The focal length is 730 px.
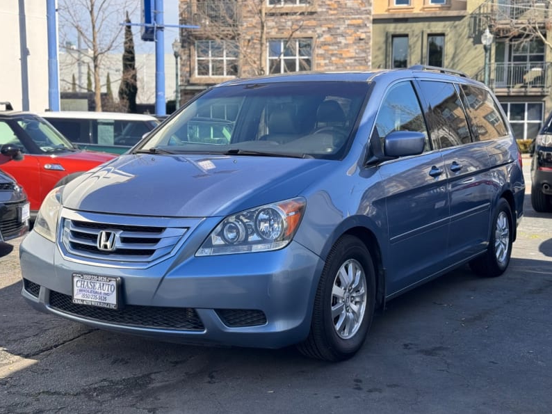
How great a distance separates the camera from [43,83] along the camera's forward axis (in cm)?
2280

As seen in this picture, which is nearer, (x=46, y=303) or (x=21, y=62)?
(x=46, y=303)

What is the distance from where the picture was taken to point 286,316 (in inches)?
154

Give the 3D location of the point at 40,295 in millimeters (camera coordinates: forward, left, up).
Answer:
(4340, 1394, -523)

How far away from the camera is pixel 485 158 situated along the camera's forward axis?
639 cm

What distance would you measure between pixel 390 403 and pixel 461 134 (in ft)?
9.83

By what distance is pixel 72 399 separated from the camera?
388 centimetres

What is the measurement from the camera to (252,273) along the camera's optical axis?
3.79m

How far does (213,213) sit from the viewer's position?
12.8 feet

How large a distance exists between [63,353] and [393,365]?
2071 mm

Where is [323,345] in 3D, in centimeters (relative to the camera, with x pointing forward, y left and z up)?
(419, -27, -79)

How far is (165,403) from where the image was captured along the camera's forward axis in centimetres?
381

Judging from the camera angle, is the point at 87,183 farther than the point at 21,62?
No

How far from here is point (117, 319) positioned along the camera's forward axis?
4074 millimetres

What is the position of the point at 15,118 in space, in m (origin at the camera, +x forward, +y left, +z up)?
(9.91, 3.52, 1.19)

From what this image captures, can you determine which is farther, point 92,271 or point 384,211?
point 384,211

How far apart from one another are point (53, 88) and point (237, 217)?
1798cm

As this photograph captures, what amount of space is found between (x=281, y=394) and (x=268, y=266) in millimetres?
714

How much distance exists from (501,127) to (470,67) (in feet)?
104

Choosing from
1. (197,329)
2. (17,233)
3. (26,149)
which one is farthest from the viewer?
(26,149)

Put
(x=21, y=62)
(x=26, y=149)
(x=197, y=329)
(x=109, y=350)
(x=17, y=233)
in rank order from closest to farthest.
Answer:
1. (x=197, y=329)
2. (x=109, y=350)
3. (x=17, y=233)
4. (x=26, y=149)
5. (x=21, y=62)

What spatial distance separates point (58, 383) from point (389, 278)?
2163 mm

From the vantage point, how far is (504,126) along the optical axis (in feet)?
24.0
